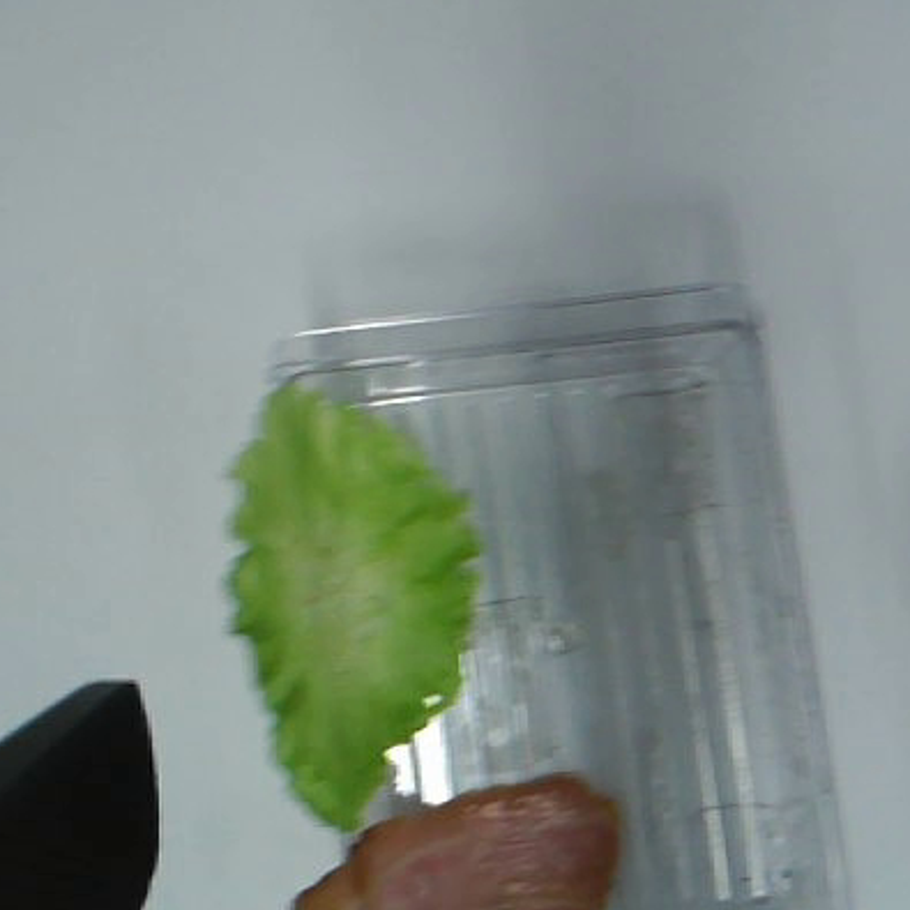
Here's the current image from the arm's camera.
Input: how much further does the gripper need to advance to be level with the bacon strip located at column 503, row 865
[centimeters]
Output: 16.1 cm
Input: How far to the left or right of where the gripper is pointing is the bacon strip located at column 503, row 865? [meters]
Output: Left 0.010 m
